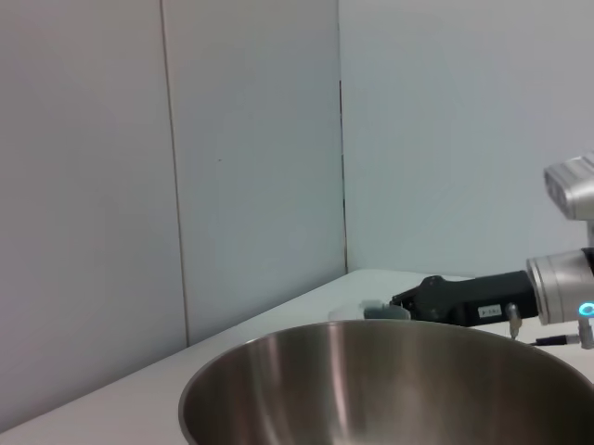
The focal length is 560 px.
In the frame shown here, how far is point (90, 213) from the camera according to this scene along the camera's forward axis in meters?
0.533

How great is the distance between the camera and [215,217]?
680 mm

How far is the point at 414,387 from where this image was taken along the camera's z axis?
381mm

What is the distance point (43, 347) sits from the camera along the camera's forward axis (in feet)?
1.644

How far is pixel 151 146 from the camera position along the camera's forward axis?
0.592 meters

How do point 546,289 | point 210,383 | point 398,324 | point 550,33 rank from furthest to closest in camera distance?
point 550,33 > point 546,289 > point 398,324 > point 210,383

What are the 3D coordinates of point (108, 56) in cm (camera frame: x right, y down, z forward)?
(-17.4, -16.1, 54.3)

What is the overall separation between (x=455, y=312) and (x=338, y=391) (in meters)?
0.140

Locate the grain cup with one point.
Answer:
(373, 311)

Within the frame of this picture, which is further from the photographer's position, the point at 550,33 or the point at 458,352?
the point at 550,33

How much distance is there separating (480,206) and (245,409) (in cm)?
60.4

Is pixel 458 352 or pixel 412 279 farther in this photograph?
pixel 412 279

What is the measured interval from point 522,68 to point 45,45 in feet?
1.998

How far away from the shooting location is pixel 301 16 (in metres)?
0.818

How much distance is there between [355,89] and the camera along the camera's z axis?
3.002 feet

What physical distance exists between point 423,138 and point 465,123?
0.066m

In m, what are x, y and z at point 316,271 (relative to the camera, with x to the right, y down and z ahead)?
(0.039, 0.072, 0.882)

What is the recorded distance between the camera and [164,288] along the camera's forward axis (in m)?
0.616
